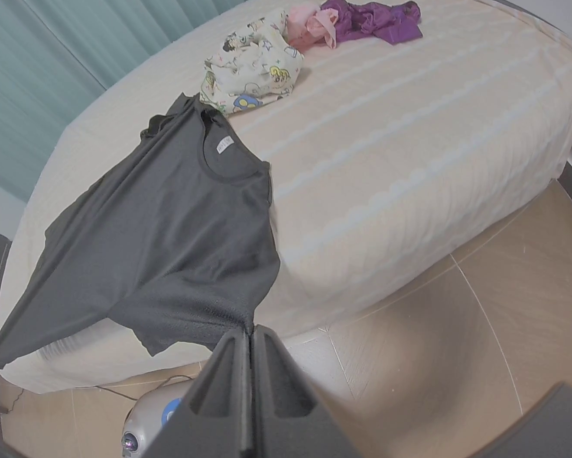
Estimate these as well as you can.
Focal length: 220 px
Tell me the distance between the camera and the point at (94,355). Measure in meters.
0.258 m
From this vantage point, how far off is the point at (115,210)? Measure in meters.
0.341 m
Has the point at (413,114) got more than 0.7 m of space between it and the camera? True or false?
false
I want to know how far the point at (170,137) is from the camera. Measure in meters.
0.398 m
In this photo, does the point at (71,262) lie less than 0.1 m from the point the shot was taken from? True or false?
false
Tell me the distance between the camera and the point at (128,371). Measure in meters.
0.304 m
distance from camera to the point at (107,258)? Measure in meters.
0.292 m
